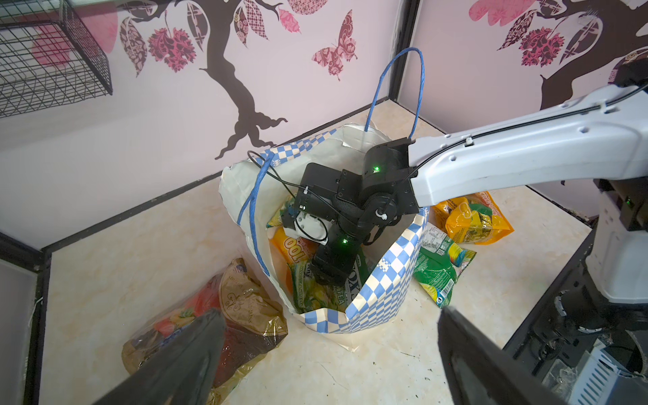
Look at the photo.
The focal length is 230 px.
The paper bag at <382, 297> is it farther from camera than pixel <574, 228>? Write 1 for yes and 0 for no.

0

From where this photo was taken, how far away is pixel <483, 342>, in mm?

That's 73 mm.

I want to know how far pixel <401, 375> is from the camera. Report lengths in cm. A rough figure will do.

Estimated at 39 cm.

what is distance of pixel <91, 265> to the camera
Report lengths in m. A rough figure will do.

Around 0.51 m.

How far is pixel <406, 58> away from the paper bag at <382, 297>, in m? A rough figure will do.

0.90 m

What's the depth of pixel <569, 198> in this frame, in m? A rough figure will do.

Estimated at 0.64 m.

